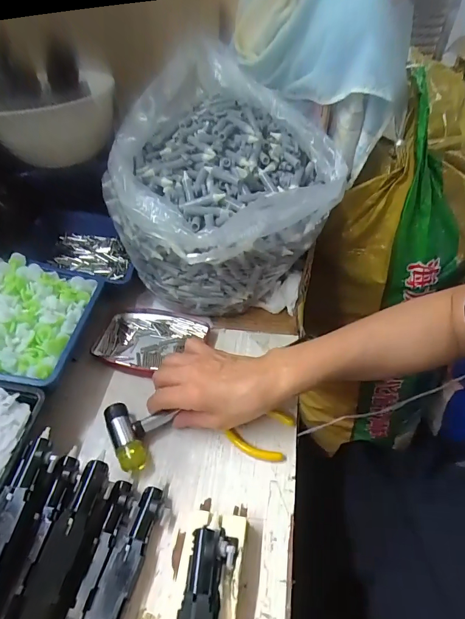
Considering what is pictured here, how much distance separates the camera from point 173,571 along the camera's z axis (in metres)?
0.29

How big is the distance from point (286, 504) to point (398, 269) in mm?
311

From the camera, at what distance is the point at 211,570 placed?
0.871ft

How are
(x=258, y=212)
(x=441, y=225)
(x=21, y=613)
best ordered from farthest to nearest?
(x=441, y=225)
(x=258, y=212)
(x=21, y=613)

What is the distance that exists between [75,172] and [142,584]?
445 mm

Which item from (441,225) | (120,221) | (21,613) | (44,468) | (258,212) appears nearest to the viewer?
(21,613)

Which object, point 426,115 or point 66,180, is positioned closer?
point 426,115

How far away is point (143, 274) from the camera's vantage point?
1.472 feet

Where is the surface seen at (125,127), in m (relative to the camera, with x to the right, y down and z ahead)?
(-0.117, -0.199, 0.418)

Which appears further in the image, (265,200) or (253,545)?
(265,200)

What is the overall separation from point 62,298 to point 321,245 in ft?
1.05

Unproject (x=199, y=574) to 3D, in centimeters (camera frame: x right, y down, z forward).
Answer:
(-2.2, 18.2, 26.2)

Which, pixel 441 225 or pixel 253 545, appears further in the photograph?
pixel 441 225

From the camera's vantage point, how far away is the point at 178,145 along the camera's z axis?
0.45 metres

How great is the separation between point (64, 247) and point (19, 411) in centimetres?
25.1

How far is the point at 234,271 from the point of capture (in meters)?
0.40

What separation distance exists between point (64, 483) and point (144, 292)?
0.23 m

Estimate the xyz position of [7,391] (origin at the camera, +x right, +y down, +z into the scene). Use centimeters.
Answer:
(-19.8, 7.2, 33.5)

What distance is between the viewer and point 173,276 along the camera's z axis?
0.42 metres

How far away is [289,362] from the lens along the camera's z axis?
334 mm

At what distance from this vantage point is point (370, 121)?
1.367 feet

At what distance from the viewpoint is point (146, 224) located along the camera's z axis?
1.153 feet

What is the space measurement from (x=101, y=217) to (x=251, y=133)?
0.748 ft
